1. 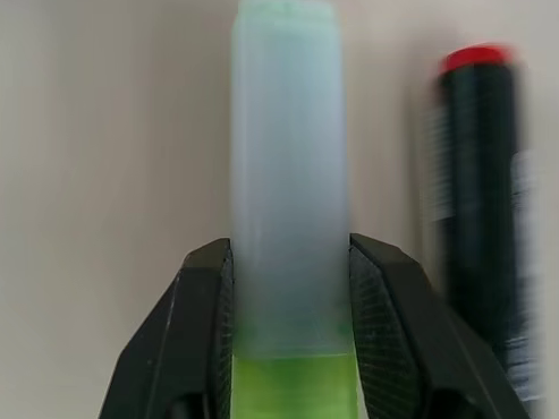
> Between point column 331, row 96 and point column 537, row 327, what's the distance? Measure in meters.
They're about 0.079 m apart.
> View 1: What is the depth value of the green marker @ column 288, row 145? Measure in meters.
Approximately 0.093 m.
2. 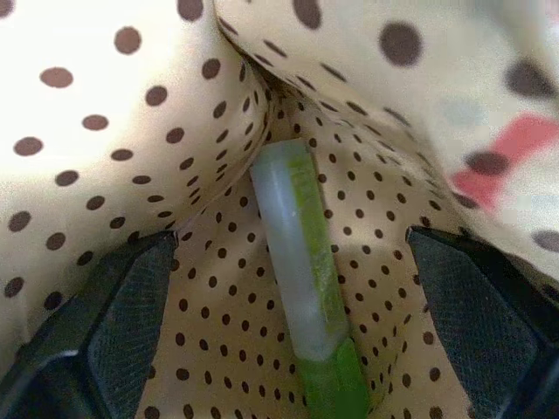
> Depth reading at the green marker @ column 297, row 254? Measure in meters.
Approximately 0.125 m.
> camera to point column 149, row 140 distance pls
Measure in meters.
0.073 m.
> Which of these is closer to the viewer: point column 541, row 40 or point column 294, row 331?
The closer one is point column 541, row 40.
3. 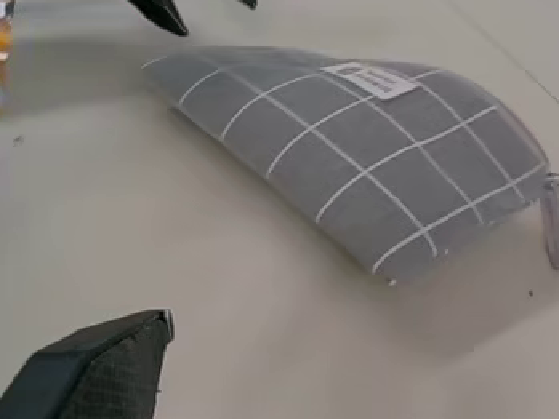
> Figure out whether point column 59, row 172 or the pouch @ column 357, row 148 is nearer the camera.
It looks like the pouch @ column 357, row 148 is nearer.
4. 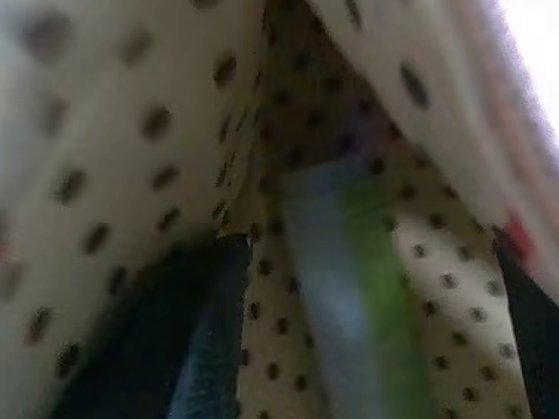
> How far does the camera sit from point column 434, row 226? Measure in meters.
Somewhere near 0.133 m.
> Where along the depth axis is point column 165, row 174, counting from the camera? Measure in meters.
I'd estimate 0.078 m.
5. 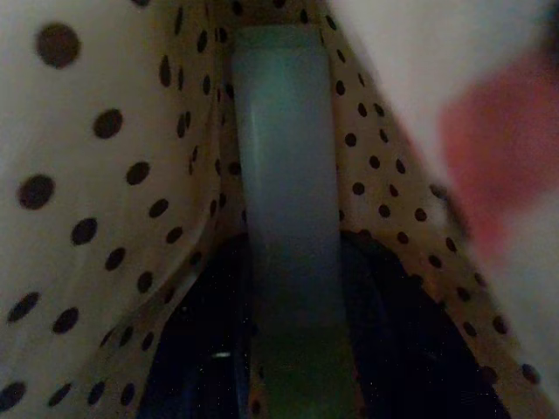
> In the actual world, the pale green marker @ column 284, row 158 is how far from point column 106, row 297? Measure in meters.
Straight line: 0.051 m.
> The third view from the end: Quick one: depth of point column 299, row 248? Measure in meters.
About 0.313 m from the camera.
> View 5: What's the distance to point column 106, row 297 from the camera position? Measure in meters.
Point column 106, row 297 sits about 0.068 m away.
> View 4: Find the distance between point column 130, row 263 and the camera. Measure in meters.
0.075 m from the camera.
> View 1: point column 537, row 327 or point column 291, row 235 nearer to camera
That's point column 291, row 235.
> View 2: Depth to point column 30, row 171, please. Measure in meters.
0.065 m.
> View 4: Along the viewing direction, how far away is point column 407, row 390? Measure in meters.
Looks like 0.138 m.
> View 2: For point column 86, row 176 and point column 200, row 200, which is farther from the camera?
Probably point column 200, row 200.
